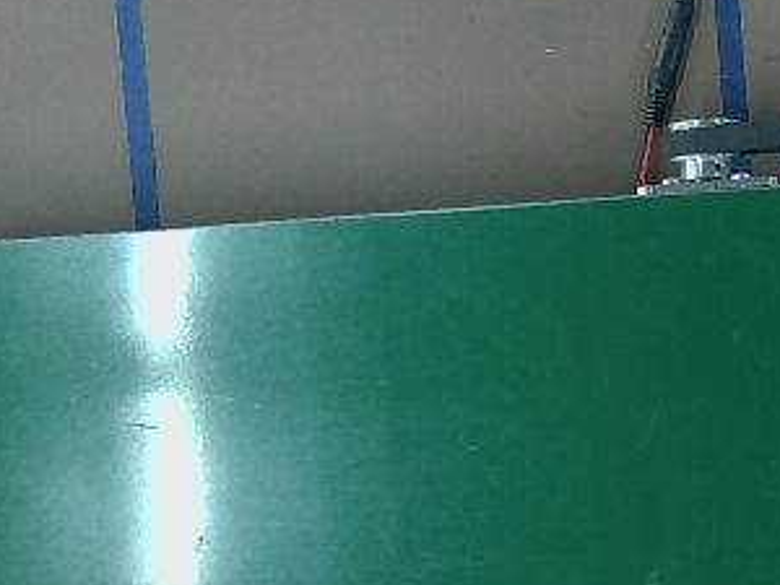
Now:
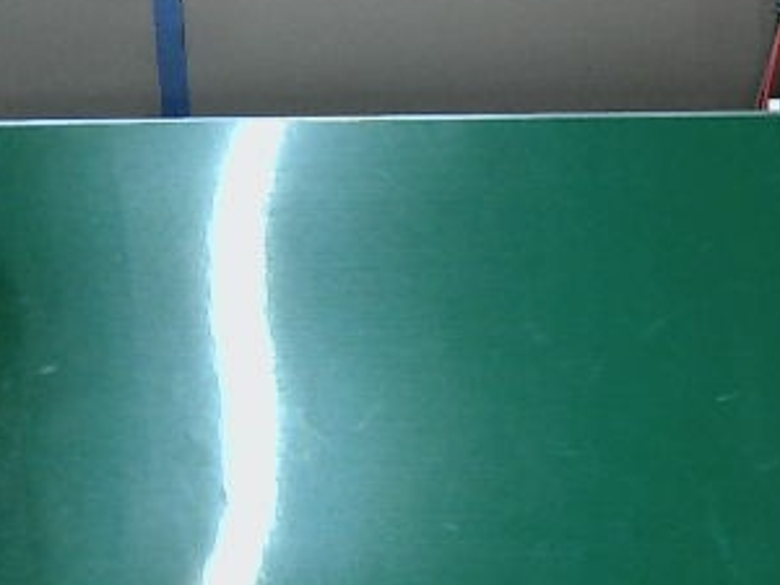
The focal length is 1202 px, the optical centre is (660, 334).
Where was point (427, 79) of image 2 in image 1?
[361, 192]
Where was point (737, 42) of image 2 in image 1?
[615, 149]
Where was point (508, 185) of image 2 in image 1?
[431, 267]
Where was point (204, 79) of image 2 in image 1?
[173, 201]
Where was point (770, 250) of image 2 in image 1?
[647, 306]
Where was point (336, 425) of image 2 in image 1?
[295, 475]
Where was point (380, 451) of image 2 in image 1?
[334, 495]
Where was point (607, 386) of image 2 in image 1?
[521, 426]
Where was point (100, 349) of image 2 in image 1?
[91, 425]
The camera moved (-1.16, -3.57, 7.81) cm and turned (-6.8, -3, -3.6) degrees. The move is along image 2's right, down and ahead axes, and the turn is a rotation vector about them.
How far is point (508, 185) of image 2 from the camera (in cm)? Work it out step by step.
Match in image 1: (431, 267)
Lens distortion: small
With the camera's turn undone = (431, 267) rotated by (6.8, 3, 3.6) degrees = (502, 111)
Parallax in y = 111 - 185 = -74 px
Pixels from centre = 111 - 334 = -223 px
Depth = (focal length × move down - pixels from centre × move ahead) / parallax = (1202 × (-3.57) - (-223) × 7.81) / (-74) = (-4291.14 - (-1741.63)) / (-74) = -2549.51 / (-74) = 34.5 cm
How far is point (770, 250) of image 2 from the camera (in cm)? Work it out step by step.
Match in image 1: (647, 306)
Lens distortion: small
With the camera's turn undone = (647, 306) rotated by (6.8, 3, 3.6) degrees = (717, 163)
Parallax in y = 163 - 250 = -87 px
Pixels from centre = 163 - 334 = -171 px
Depth = (focal length × move down - pixels from centre × move ahead) / parallax = (1202 × (-3.57) - (-171) × 7.81) / (-87) = (-4291.14 - (-1335.51)) / (-87) = -2955.63 / (-87) = 34.0 cm
